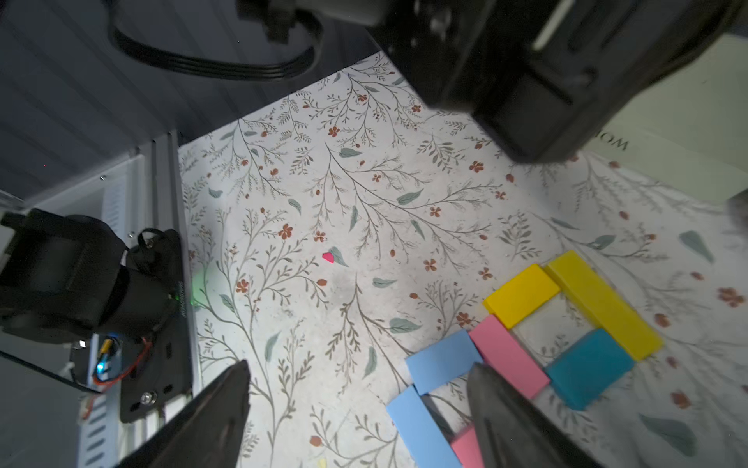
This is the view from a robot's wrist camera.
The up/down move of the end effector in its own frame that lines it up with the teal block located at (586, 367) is 9.6 centimeters down.
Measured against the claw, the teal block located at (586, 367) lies right.
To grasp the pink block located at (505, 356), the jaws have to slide right.
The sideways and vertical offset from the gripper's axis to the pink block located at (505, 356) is 11.9 centimeters right and 9.9 centimeters down.
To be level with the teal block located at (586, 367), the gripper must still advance 7.9 centimeters.
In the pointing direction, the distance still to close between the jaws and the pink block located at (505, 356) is 9.1 centimeters.
